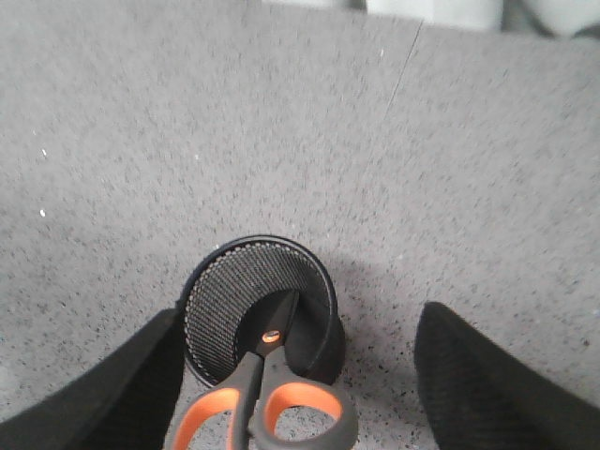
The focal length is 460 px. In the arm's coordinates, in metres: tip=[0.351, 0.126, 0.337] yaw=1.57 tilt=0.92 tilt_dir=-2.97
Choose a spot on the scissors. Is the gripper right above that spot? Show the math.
Scissors: at (263, 383)
Spot straight below the gripper: (345, 389)
Gap right in the image ~ -0.032 m
Gap up in the image ~ 0.004 m
Image right, in the arm's axes = (cos(yaw), sin(yaw)) = (cos(1.57), sin(1.57)) = (0.001, 1.000)
Image up, in the arm's axes = (-sin(yaw), cos(yaw)) = (-1.000, 0.001)
Move = gap right * image right + gap up * image up = -0.032 * (0.001, 1.000) + 0.004 * (-1.000, 0.001) = (-0.004, -0.032) m
New position = tip + move = (0.351, 0.126) + (-0.004, -0.032) = (0.347, 0.094) m
Distance to move = sqrt((-0.004)**2 + (-0.032)**2) = 0.032 m
Lined up (within 0.02 m)? 0.032 >= 0.02, so no
